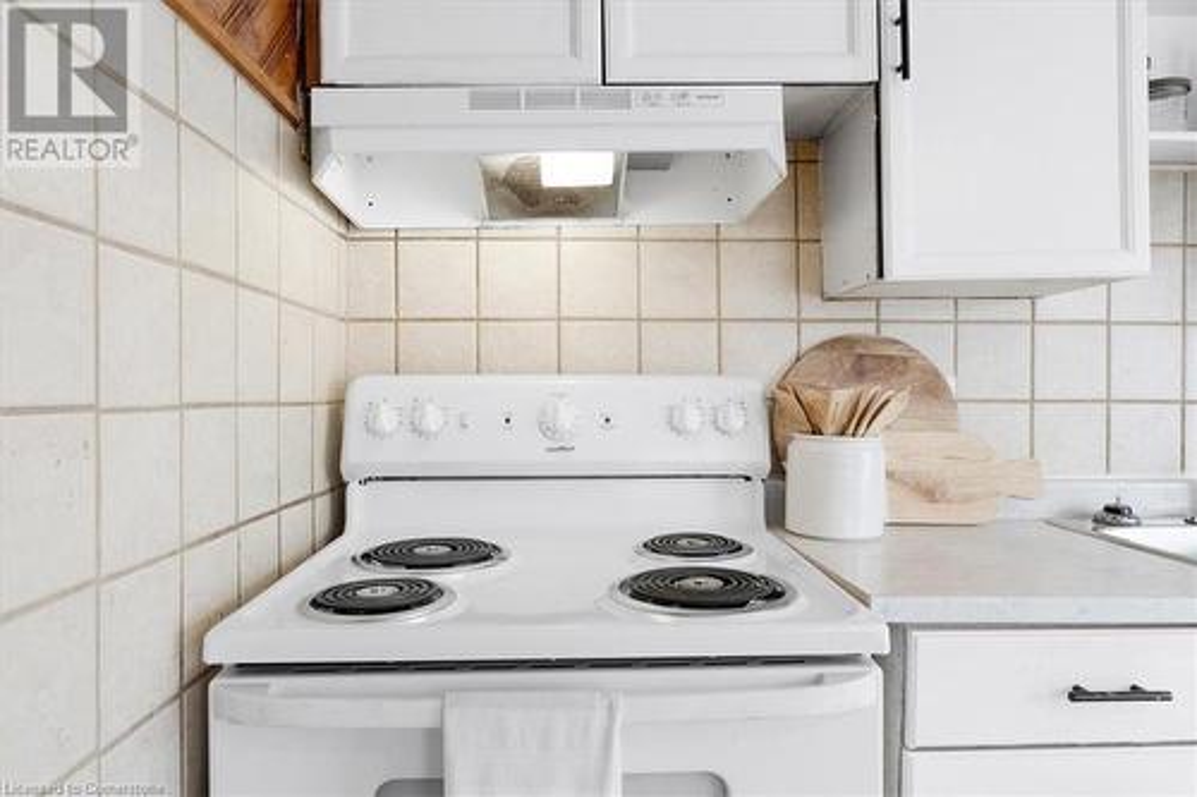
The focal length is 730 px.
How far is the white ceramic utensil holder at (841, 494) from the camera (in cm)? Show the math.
Edges: (835, 436), (835, 540)
Physical size ≈ 17.1 cm
Size in the image = 540 − 436 = 104 px
Depth = focal length × physical size ÷ size in the image = 730 × 17.1 ÷ 104 = 120.0 cm
